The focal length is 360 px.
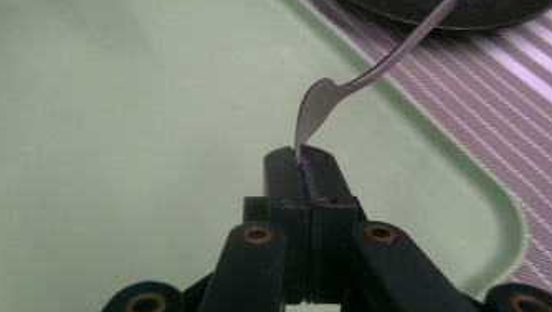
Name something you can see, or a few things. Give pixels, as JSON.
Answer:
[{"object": "utensil", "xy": [384, 61]}]

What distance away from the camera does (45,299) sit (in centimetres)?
17.7

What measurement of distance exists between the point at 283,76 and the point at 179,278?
0.145 metres

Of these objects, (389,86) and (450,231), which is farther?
(389,86)

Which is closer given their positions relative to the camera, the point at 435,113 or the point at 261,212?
the point at 261,212

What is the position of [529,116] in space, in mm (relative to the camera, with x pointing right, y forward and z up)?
(164, 237, 26)

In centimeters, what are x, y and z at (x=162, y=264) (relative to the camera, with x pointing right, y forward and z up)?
(-6.0, 18.7, -5.7)

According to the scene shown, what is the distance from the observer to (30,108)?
23.4cm

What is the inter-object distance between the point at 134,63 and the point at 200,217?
0.129 metres

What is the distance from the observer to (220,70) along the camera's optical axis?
25.1 centimetres

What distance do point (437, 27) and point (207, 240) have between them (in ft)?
0.698

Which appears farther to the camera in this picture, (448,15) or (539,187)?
(448,15)

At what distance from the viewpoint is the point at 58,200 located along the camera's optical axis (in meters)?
0.203

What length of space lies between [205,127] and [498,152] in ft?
0.594

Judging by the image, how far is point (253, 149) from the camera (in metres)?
0.221

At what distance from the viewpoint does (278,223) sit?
8.2cm

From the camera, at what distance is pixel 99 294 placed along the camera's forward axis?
7.05 inches

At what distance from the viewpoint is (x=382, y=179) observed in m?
0.211
